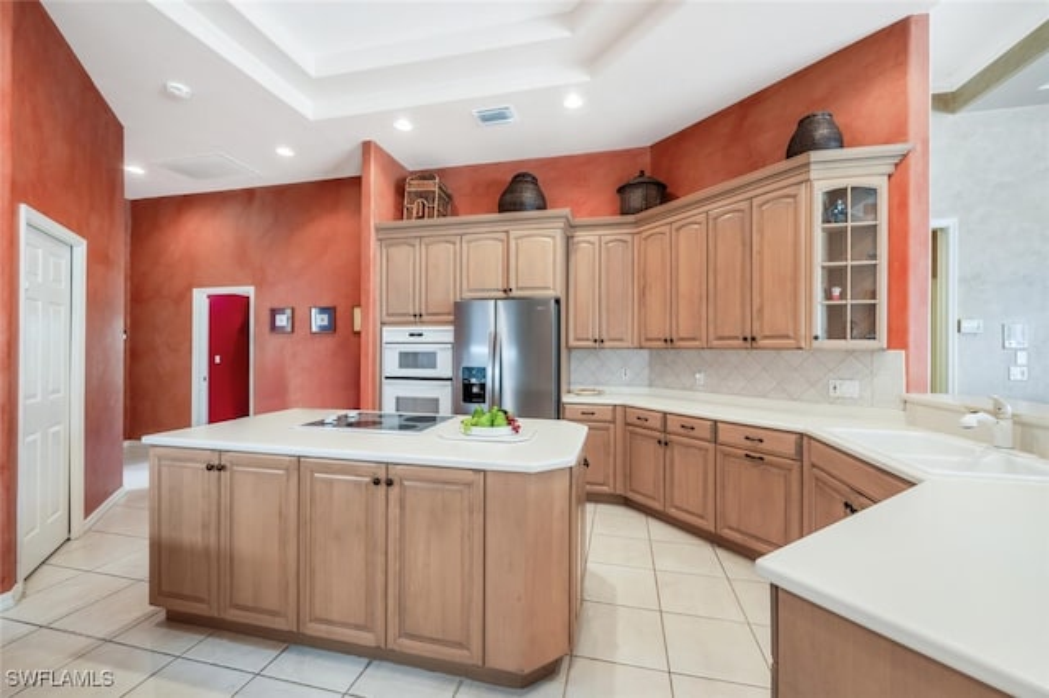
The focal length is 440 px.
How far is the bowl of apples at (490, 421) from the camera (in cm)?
203.1
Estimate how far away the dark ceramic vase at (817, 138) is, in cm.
267.0
